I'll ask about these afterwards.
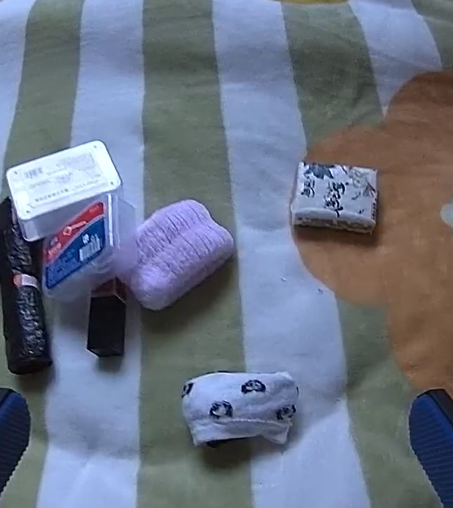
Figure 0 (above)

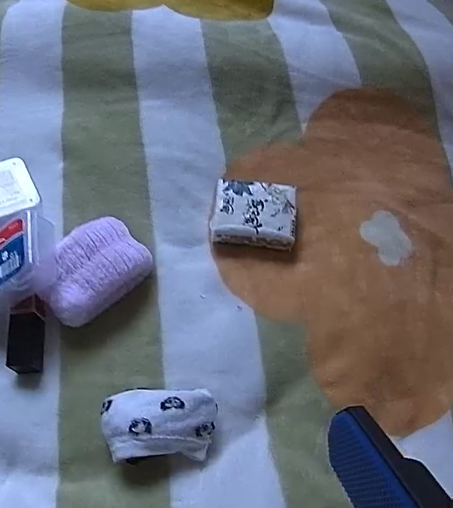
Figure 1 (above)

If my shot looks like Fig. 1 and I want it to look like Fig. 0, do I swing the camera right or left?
left

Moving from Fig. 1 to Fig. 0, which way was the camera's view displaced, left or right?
left

